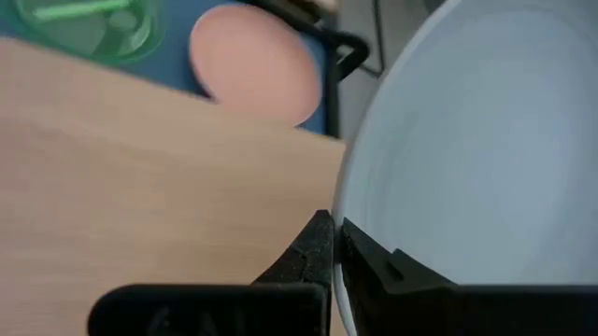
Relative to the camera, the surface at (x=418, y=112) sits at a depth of 11.4 cm.
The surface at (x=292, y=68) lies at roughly 45.7 cm from the camera.
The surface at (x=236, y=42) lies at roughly 41.8 cm from the camera.
